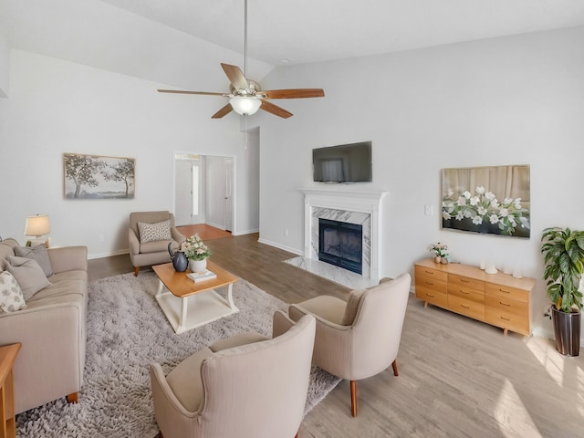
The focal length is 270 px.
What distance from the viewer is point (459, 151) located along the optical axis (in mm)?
3172

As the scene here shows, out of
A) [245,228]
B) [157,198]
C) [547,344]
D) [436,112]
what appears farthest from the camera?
[245,228]

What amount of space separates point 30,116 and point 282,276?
4.82 meters

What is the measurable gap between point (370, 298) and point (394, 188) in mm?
2584

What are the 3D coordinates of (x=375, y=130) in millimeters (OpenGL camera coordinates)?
(1231, 1312, -4023)

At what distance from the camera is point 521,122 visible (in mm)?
2736

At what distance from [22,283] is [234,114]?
5.73 metres

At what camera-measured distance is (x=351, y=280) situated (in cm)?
414

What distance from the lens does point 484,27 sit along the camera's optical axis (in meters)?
2.65

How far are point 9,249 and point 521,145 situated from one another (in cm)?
507

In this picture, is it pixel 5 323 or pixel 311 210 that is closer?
pixel 5 323

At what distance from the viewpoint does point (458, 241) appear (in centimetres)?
327

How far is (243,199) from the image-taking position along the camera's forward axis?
7.40 meters

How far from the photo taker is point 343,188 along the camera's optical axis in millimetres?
4562

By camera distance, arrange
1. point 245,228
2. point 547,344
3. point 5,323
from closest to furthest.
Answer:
point 5,323, point 547,344, point 245,228

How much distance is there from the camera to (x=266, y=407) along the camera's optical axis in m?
1.13

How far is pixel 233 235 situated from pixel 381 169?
463 cm

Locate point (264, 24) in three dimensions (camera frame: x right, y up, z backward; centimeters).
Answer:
(-35, 247, -346)

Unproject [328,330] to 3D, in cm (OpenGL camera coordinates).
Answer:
(24, -73, -179)

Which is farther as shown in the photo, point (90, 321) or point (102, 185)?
point (102, 185)

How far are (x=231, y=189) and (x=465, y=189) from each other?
5994 millimetres

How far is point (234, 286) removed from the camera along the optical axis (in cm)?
386
